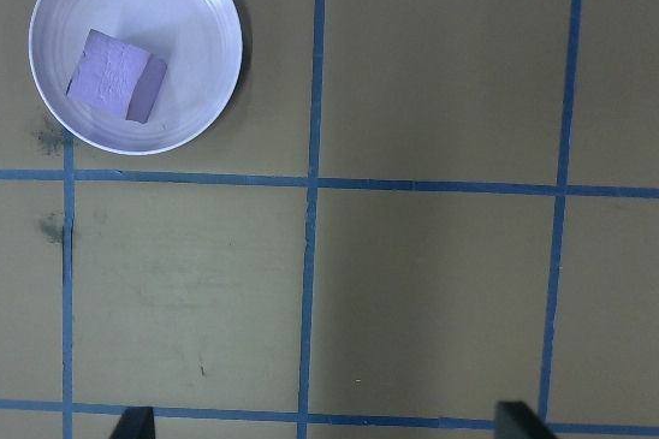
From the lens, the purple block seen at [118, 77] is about 47.8 cm away.
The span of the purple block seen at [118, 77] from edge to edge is 7.4 cm.
